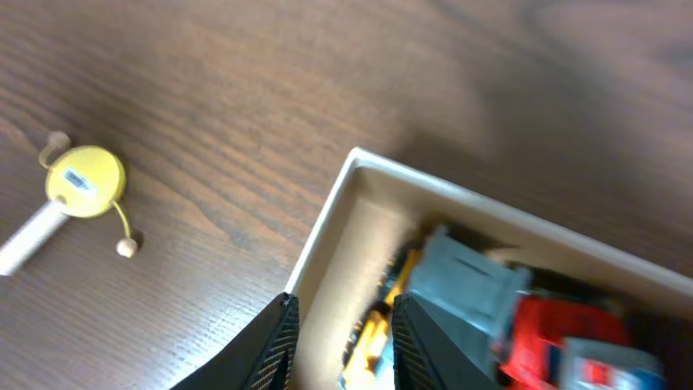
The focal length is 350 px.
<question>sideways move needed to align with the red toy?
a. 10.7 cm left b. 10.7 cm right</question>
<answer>b</answer>
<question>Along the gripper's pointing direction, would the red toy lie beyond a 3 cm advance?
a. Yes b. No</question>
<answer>a</answer>
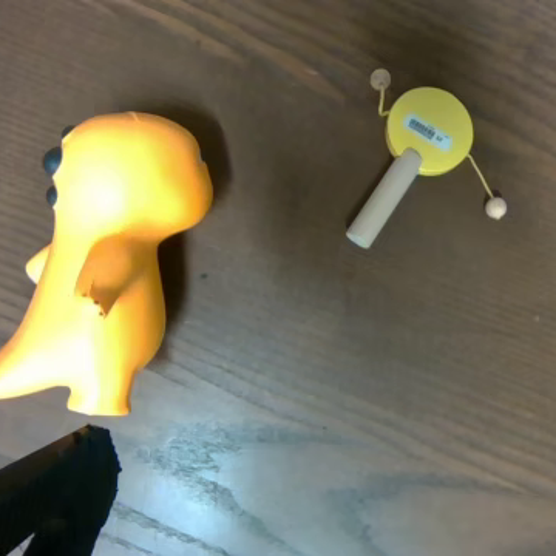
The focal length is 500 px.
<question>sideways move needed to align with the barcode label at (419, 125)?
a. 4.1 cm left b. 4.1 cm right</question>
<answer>b</answer>
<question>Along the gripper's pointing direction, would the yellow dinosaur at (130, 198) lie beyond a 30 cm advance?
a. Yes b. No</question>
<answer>b</answer>
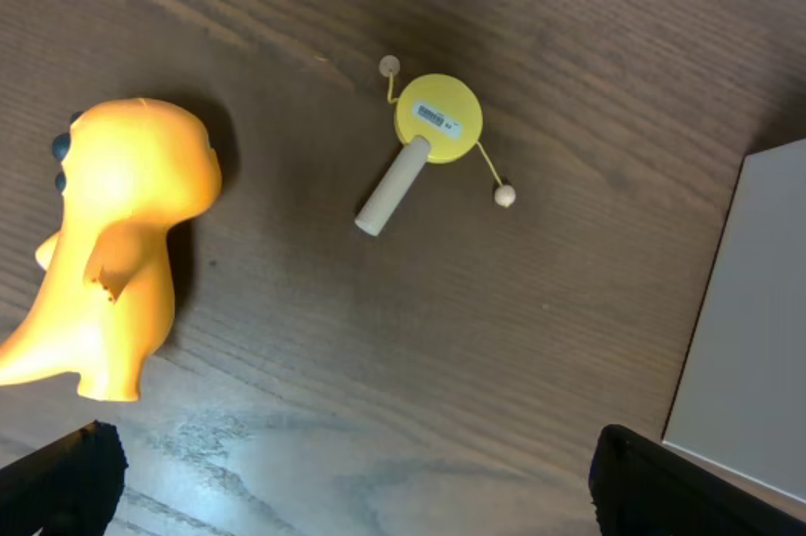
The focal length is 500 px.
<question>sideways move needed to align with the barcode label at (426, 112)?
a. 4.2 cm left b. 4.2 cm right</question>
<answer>b</answer>
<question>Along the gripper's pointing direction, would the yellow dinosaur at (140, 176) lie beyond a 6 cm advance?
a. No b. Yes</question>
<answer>b</answer>
